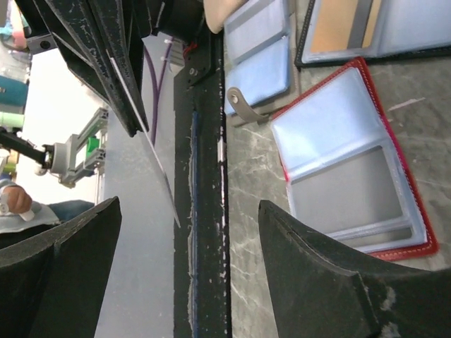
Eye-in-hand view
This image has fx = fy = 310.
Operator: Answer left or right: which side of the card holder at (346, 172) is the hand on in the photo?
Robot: Left
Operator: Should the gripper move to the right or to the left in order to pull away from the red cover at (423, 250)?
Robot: Left
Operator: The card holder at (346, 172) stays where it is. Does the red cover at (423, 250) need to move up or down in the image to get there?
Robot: Up
